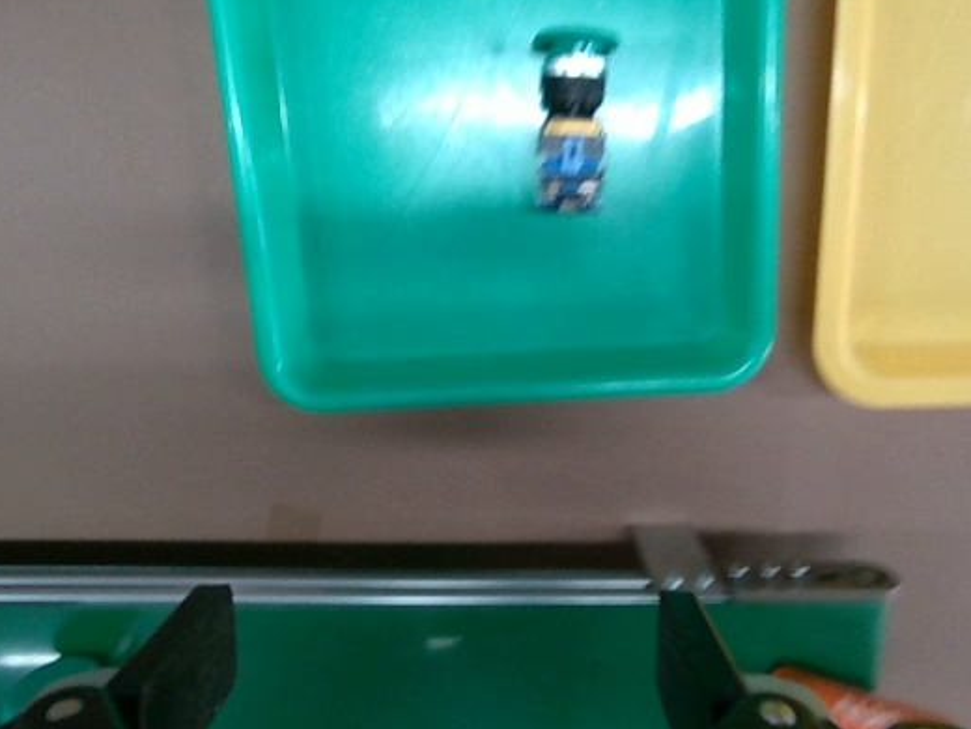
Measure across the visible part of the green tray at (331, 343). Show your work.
Physical span ≈ 25.2 cm
Edge pixels: (230, 152), (779, 152)
Apparent span = 779 - 230 = 549 px
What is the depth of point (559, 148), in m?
0.32
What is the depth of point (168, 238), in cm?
36.3
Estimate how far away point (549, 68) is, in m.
0.32
